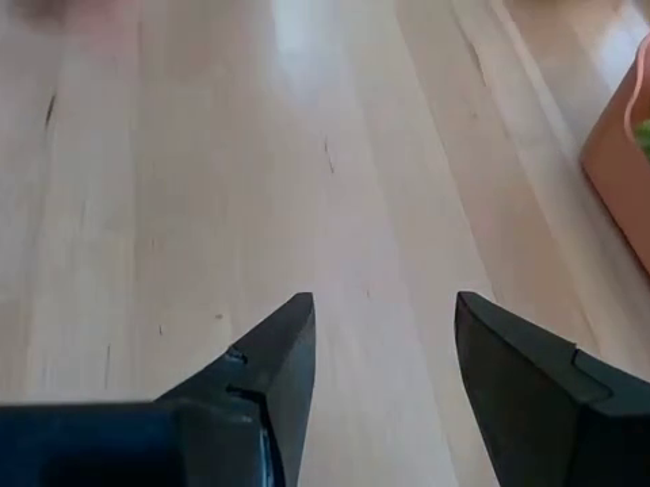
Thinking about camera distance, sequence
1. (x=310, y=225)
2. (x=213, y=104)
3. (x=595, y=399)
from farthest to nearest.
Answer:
(x=213, y=104)
(x=310, y=225)
(x=595, y=399)

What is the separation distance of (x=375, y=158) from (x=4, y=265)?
0.210m

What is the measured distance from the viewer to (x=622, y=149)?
23.5 cm

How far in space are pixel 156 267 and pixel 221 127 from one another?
98 mm

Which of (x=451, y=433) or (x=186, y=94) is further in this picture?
(x=186, y=94)

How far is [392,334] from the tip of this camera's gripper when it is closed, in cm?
12.1

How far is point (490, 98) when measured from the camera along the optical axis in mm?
304

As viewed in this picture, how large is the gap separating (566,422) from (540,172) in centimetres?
25.2

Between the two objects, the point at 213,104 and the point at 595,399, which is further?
the point at 213,104

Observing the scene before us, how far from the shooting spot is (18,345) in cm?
21.1

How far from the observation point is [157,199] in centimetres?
25.1

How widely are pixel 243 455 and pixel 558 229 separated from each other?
0.833ft

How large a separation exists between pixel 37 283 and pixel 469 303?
218 mm

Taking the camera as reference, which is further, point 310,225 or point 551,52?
point 551,52

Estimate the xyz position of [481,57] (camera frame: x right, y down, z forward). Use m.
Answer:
(0.116, -0.138, 0.321)

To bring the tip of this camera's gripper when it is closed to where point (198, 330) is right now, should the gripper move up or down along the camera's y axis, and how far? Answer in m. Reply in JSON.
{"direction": "down", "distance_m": 0.024}

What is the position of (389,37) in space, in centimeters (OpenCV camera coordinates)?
(4.8, -15.3, 32.5)

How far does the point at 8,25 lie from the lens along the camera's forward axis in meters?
0.308

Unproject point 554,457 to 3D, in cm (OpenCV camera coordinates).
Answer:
(3.4, 3.2, 6.3)

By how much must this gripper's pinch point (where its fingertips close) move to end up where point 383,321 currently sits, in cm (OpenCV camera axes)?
(1.6, 2.2, 11.9)

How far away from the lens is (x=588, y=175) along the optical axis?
27.3 centimetres

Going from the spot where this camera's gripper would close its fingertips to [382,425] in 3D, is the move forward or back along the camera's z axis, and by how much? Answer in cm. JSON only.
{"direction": "forward", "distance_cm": 9.6}

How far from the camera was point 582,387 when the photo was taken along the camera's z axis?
0.199 feet

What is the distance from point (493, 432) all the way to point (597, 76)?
33.5cm

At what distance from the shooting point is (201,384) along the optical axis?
66 millimetres

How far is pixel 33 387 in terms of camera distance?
204 millimetres

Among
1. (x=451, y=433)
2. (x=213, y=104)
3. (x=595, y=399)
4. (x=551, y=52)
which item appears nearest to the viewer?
(x=595, y=399)
